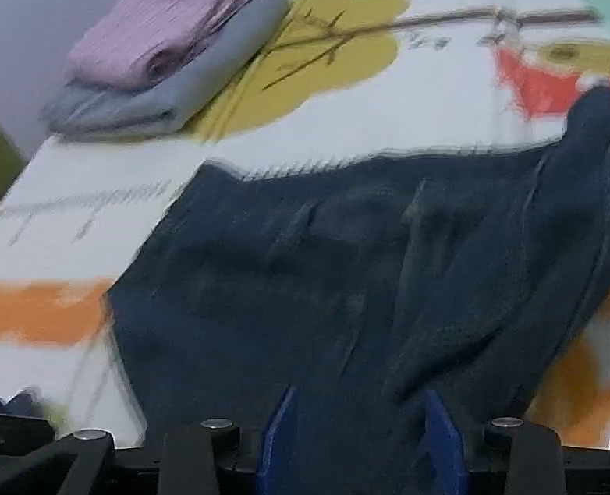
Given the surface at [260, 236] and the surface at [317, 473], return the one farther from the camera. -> The surface at [260, 236] is more distant.
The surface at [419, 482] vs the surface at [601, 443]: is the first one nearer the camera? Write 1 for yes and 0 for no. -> 1
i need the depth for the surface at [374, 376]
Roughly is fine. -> 10 inches.
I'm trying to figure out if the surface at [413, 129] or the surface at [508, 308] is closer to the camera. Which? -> The surface at [508, 308] is closest.
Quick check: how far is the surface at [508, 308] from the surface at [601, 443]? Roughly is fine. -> Just about 4 inches.
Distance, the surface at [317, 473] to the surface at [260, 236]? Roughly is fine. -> About 8 inches.
